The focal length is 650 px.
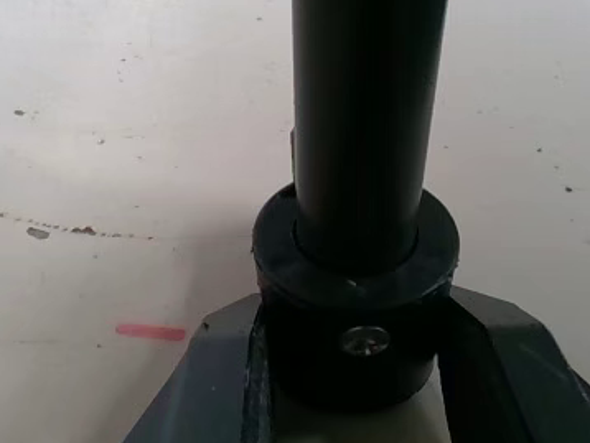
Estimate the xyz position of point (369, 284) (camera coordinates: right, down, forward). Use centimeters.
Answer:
(0.9, 0.8, 8.1)

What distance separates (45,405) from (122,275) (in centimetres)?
2.7

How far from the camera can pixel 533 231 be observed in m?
0.133

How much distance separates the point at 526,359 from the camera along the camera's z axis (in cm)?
7.1

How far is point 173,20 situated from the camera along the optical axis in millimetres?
183

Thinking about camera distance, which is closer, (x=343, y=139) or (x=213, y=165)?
(x=343, y=139)

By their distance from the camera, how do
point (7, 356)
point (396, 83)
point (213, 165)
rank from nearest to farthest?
point (396, 83), point (7, 356), point (213, 165)

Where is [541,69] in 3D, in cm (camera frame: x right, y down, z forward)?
(6.8, -4.2, 18.1)

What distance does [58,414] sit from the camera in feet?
0.314

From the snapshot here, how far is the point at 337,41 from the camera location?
0.213 feet

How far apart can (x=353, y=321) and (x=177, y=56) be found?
11.2cm

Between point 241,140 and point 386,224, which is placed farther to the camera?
point 241,140

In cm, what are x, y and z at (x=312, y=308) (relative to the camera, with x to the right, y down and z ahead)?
(0.2, 1.1, 8.0)

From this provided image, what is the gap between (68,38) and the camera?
0.172m

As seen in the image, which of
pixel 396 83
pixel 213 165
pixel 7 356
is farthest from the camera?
pixel 213 165

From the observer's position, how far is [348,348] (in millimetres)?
83

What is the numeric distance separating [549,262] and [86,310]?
8.7 cm

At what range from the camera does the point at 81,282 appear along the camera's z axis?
0.114 metres

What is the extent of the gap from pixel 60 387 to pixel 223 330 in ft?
0.116

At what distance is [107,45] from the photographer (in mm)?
171

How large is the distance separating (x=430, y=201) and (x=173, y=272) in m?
0.050

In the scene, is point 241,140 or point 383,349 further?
point 241,140

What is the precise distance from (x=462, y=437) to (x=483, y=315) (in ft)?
0.052
